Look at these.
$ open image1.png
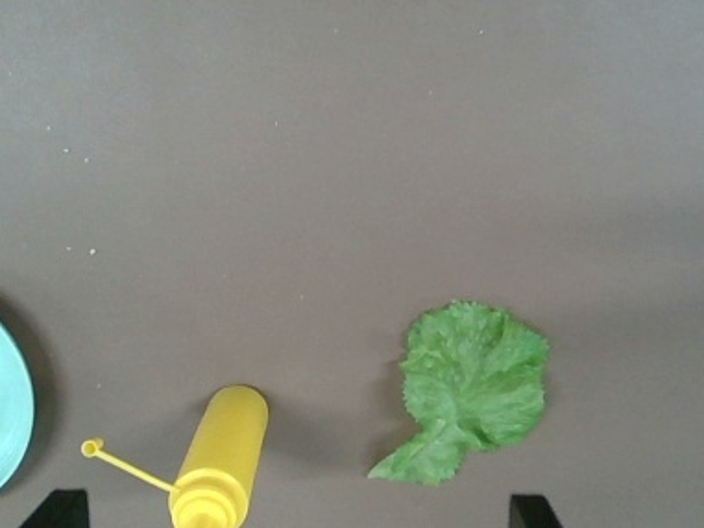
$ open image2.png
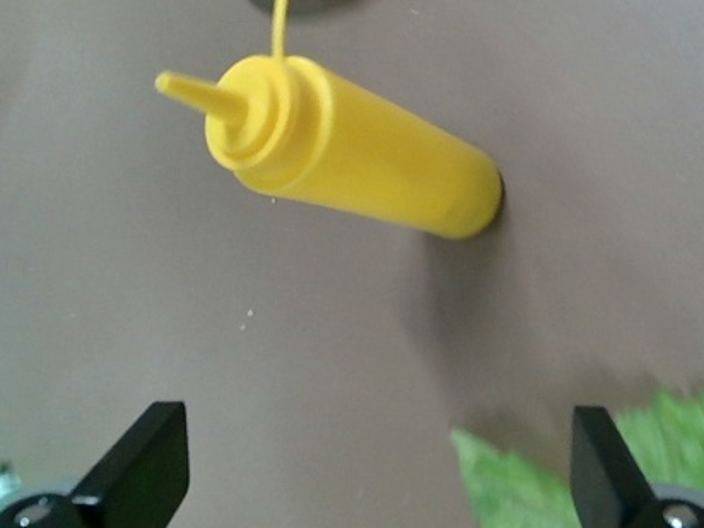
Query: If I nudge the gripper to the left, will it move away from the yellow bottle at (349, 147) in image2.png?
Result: nope
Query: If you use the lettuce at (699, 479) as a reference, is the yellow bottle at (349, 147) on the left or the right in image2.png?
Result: left
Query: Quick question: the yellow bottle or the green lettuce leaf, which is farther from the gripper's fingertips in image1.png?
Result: green lettuce leaf
